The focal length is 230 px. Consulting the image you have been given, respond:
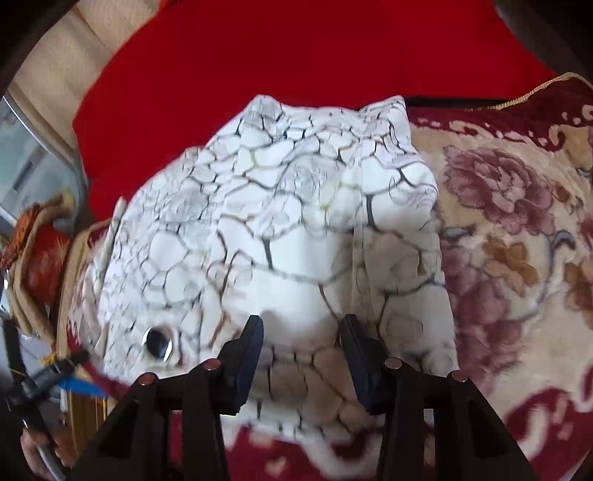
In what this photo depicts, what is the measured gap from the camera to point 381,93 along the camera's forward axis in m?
0.296

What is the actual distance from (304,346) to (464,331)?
0.358 feet

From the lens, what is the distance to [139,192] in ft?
1.065

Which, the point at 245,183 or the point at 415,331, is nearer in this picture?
the point at 415,331

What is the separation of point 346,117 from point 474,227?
0.168 meters

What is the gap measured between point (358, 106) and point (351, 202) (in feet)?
0.868

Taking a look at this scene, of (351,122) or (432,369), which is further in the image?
(351,122)

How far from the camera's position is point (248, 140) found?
0.222m

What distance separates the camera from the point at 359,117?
21.6 cm

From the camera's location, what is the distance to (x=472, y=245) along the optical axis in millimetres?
140

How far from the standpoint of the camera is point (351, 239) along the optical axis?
0.467ft

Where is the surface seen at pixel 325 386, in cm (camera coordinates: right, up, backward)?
(1.7, -8.7, -11.5)

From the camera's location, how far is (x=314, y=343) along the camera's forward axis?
127 mm

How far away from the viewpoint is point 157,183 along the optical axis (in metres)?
0.312

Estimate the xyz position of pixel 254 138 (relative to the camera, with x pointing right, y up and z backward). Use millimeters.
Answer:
(-45, 110, -223)

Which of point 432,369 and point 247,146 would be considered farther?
point 247,146

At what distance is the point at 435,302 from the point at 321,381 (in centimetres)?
8.1
